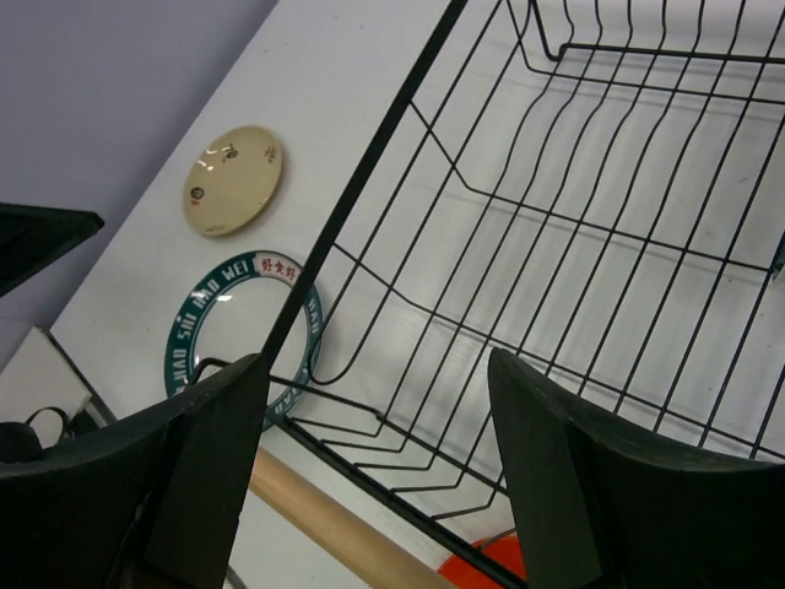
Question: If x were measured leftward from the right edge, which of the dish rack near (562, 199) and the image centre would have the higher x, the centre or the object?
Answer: the centre

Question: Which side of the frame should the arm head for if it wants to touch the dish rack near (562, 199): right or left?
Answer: right

